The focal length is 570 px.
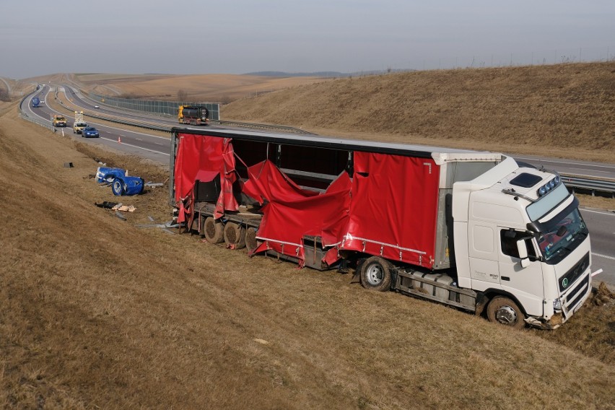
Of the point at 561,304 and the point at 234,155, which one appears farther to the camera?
the point at 234,155

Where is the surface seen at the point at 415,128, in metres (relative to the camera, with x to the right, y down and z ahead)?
(11.29, -7.97, 59.88)

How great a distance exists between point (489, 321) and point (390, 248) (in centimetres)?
261

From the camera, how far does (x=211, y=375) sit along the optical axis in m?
7.31

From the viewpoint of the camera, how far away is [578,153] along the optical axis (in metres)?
42.2

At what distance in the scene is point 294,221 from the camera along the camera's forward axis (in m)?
14.8

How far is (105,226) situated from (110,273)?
206 inches

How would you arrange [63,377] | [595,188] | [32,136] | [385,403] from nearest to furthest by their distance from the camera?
[63,377] < [385,403] < [595,188] < [32,136]

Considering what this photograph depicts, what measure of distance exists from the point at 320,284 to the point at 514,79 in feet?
186

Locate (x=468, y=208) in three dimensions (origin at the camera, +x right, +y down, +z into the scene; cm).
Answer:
(310, 6, 1105)

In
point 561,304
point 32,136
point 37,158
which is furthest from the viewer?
point 32,136

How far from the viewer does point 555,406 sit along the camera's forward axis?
792 cm

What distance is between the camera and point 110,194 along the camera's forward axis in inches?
963

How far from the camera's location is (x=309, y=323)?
1095 centimetres

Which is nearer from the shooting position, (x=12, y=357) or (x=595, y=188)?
(x=12, y=357)

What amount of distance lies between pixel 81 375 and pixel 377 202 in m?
7.78

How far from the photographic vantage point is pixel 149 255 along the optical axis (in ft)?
46.6

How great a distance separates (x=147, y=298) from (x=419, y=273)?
225 inches

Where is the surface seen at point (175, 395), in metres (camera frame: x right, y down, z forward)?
(-1.52, 2.20, 6.61)

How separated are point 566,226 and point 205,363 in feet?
24.2

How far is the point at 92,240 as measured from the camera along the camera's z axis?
43.9 feet

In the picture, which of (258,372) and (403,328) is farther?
(403,328)

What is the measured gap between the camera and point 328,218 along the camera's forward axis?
13.8 m
